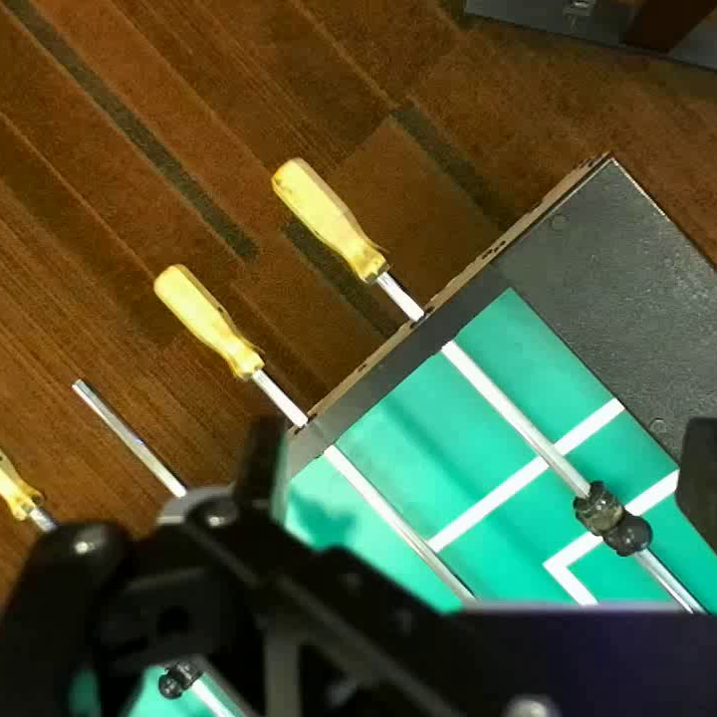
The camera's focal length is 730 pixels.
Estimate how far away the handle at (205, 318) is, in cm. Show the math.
Actual span ~ 12.1 cm
Opposite edges: (163, 272), (255, 372)
Apparent span = sqrt((255 - 163)**2 + (372 - 272)**2) = 136 px
Depth = focal length * actual span / apparent span = 730 * 12.1 / 136 = 64.9 cm
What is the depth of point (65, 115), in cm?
139.4
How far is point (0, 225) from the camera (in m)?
1.475
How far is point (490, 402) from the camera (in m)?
0.714
